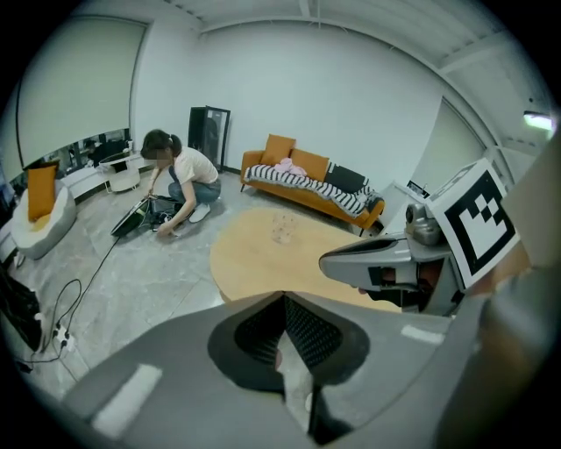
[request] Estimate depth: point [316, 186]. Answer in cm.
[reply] Roughly 139.4 centimetres.
